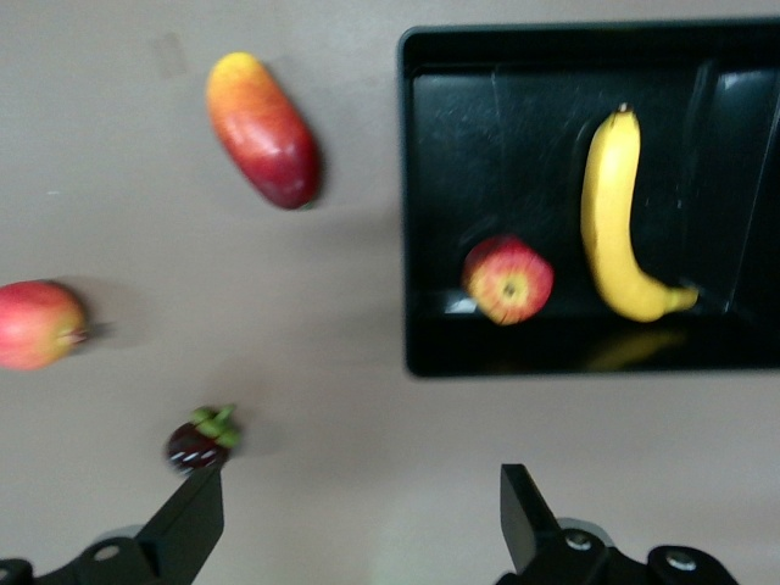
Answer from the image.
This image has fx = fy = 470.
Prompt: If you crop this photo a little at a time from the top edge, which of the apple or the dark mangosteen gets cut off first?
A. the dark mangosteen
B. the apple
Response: B

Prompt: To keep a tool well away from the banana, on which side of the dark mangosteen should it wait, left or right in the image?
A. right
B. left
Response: B

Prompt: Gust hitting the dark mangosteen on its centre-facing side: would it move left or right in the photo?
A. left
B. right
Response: A

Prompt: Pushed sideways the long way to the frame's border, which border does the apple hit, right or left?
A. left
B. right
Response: A

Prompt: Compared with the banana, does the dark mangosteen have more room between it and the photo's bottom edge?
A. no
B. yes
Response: A

